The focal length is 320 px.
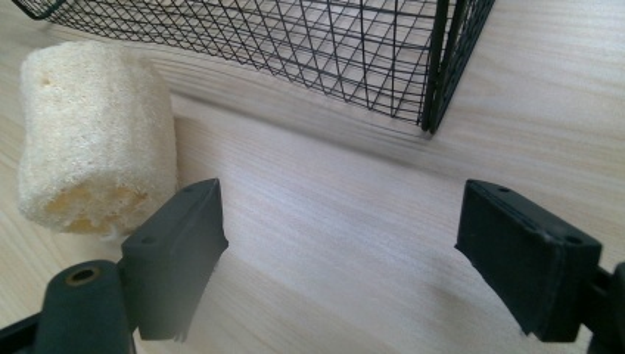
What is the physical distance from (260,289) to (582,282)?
0.362ft

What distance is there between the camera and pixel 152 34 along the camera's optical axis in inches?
10.00

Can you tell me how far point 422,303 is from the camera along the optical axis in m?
0.122

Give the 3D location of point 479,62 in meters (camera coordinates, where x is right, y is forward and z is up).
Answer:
(0.089, 0.169, 0.060)

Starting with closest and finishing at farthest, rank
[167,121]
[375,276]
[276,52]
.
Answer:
1. [375,276]
2. [167,121]
3. [276,52]

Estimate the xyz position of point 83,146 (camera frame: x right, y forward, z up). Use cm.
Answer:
(-8.8, 12.2, 1.1)

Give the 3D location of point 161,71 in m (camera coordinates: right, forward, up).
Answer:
(-0.107, 0.227, 0.075)

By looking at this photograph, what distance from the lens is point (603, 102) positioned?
0.470 ft

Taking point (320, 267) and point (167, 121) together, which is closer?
point (320, 267)

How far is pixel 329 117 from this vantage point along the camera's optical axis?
0.572 feet

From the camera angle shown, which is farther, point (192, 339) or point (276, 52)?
point (276, 52)

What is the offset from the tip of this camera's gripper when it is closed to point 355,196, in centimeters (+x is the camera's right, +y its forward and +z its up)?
(1.2, 3.6, -0.3)

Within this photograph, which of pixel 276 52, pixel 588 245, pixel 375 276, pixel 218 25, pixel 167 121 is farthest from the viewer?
pixel 218 25

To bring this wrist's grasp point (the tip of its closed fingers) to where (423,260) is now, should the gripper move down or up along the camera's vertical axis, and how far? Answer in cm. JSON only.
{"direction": "down", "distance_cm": 2.7}

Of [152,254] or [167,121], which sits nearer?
[152,254]

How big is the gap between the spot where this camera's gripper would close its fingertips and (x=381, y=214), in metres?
0.039

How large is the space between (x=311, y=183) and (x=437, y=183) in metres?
0.058

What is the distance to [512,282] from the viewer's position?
0.255 ft

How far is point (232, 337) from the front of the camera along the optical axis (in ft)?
0.431

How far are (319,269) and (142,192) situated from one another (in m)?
0.082

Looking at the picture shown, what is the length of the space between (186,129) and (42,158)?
0.265 ft

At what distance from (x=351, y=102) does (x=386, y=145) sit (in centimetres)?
3.4

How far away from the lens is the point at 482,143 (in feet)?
0.483

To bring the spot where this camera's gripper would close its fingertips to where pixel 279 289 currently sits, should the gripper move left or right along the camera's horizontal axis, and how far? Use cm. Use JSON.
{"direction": "left", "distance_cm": 2.3}

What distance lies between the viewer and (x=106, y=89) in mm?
140

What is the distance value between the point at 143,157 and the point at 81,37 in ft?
0.743

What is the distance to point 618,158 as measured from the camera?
0.131m
